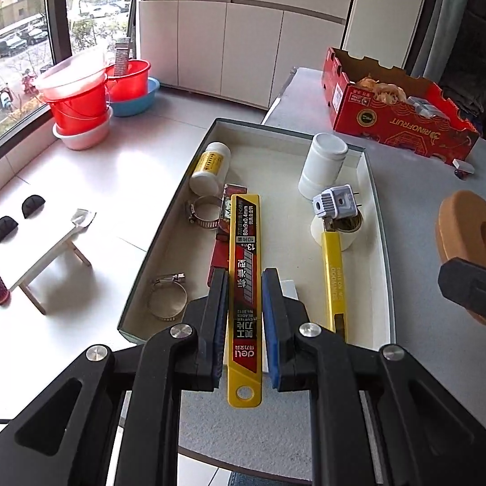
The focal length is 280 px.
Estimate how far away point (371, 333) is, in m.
0.211
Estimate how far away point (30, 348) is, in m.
0.565
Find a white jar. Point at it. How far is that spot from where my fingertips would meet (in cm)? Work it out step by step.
Where the fingertips would meet: pixel (243, 280), depth ≈ 13.1 cm
White jar: pixel (211, 170), depth ≈ 27.7 cm
Forward = object depth − fingertip depth = 27.7 − 13.1 = 14.6 cm
Right of the fingertips ≈ -3.2 cm
Down from the fingertips ≈ -7.3 cm
Total distance = √(forward² + right² + down²) = √(14.6² + (-3.2)² + (-7.3)²) = 16.6 cm
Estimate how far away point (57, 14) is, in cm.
86.0
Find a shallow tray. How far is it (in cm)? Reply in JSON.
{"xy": [268, 158], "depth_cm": 35.4}
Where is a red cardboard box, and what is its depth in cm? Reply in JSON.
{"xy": [356, 113], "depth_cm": 39.9}
